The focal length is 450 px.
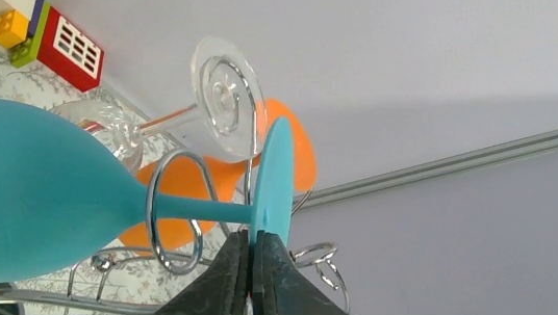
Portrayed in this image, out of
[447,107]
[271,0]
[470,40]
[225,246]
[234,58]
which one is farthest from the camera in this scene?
[447,107]

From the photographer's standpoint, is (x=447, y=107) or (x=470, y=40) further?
(x=447, y=107)

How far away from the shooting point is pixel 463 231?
0.93 m

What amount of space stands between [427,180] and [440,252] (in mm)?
167

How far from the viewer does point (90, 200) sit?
0.410 feet

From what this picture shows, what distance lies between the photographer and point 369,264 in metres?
0.98

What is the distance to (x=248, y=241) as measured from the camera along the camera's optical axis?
0.423 ft

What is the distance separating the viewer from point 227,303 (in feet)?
0.28

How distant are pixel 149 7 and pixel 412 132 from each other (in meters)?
0.55

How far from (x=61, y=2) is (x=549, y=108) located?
0.85m

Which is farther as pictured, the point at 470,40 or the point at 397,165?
the point at 397,165

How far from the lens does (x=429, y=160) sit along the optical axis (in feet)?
3.28

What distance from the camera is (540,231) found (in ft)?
2.86

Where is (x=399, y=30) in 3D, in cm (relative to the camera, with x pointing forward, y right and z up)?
(66.4, 17.3, 18.2)

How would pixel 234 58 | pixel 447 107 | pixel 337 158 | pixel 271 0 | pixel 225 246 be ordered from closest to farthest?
pixel 225 246 < pixel 234 58 < pixel 271 0 < pixel 447 107 < pixel 337 158

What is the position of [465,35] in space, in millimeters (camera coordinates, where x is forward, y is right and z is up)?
(685, 277, 180)

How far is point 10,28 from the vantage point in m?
0.51

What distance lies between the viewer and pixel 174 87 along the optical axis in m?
0.73

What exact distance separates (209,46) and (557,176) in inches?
35.00

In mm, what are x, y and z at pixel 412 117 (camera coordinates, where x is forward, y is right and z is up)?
(854, 250, 73)

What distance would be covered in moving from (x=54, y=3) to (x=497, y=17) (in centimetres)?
60.6

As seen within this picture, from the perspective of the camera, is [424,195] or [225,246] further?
[424,195]

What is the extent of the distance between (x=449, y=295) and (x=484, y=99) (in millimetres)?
387
